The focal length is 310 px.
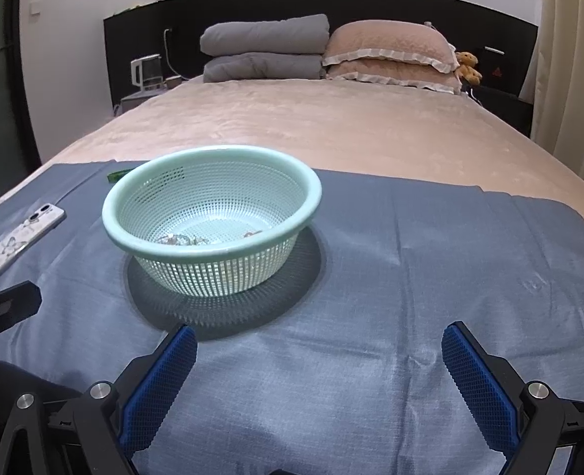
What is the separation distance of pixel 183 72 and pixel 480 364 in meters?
2.143

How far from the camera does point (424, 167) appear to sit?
463mm

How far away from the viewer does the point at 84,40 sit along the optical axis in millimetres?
1446

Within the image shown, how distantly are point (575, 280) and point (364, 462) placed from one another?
1.008 feet

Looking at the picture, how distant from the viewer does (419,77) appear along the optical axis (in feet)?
4.033

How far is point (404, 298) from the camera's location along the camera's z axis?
25.2 centimetres

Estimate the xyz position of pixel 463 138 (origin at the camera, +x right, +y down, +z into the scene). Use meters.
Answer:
(0.399, -0.234, 0.617)

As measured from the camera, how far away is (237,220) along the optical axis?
0.348m

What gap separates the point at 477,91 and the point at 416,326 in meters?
1.653

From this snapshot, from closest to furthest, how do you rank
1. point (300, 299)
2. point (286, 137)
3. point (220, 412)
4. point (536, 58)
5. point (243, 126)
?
point (220, 412), point (300, 299), point (286, 137), point (243, 126), point (536, 58)

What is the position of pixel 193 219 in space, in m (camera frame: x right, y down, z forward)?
(-0.115, -0.021, 0.349)

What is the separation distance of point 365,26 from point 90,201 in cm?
145.8

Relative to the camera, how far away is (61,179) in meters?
0.489

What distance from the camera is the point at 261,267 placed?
240 mm

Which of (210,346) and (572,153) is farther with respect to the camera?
(572,153)

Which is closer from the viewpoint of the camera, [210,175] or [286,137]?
[210,175]

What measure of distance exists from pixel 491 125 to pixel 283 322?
928 millimetres

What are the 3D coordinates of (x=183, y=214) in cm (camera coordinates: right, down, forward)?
(-12.8, -2.7, 34.7)

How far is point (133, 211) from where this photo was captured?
0.284 m

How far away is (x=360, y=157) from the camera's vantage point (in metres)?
0.490

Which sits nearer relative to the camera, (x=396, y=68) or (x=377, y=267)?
(x=377, y=267)

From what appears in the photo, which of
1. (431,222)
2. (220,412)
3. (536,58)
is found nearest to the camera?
(220,412)

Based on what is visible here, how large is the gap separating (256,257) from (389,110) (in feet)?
2.457
